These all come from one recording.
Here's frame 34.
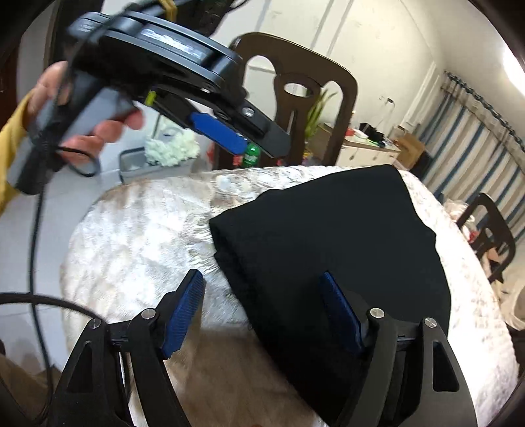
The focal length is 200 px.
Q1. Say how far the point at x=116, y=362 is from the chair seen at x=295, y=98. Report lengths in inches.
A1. 22.0in

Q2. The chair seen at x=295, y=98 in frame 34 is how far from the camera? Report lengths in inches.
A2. 17.5in

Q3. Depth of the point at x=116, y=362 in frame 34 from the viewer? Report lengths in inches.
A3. 1.9in

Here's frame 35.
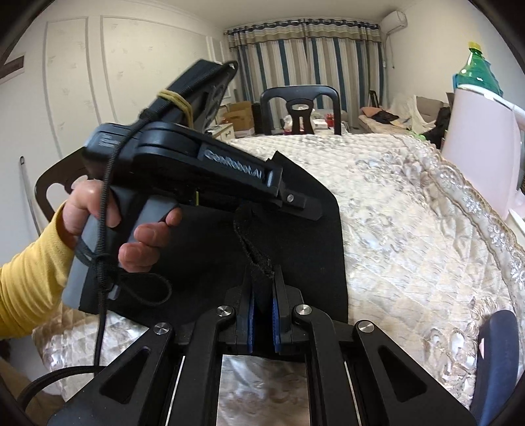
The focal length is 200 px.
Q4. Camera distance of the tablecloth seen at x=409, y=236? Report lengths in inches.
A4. 7.7in

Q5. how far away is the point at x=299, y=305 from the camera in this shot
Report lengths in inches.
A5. 3.3in

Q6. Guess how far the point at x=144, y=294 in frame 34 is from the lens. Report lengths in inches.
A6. 3.8in

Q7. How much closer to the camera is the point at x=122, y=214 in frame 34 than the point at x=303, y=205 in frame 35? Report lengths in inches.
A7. 1.5in

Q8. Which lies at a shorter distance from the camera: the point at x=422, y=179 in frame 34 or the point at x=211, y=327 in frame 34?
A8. the point at x=211, y=327 in frame 34

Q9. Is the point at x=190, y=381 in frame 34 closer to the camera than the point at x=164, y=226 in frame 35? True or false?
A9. true

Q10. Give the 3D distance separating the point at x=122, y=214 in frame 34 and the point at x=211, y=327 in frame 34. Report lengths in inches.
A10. 4.0in

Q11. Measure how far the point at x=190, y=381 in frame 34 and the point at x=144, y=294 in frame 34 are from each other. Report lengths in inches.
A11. 2.2in

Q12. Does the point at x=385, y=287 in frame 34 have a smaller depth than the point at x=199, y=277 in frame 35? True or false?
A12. true

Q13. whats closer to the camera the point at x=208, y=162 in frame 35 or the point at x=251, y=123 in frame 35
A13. the point at x=208, y=162 in frame 35

